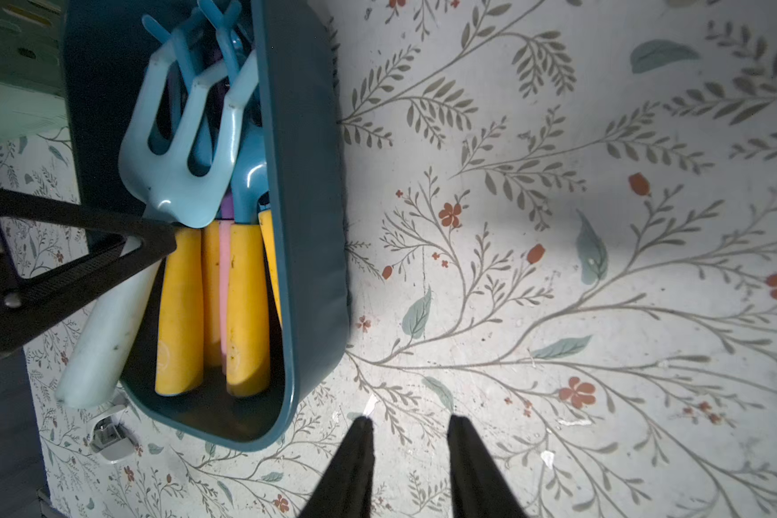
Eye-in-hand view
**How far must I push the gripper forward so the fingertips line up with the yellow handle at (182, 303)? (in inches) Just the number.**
3.8

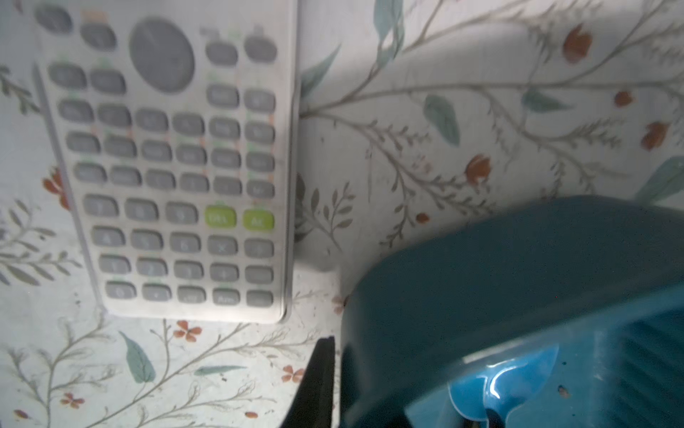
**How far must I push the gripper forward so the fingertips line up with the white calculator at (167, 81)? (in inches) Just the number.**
0.8

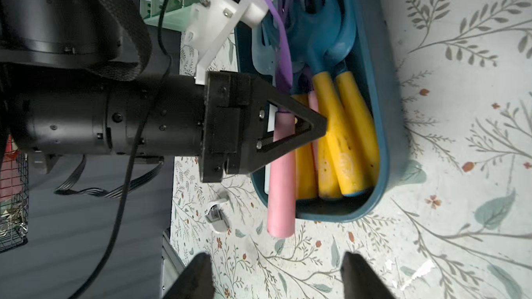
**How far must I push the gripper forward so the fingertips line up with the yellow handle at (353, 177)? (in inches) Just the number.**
4.4

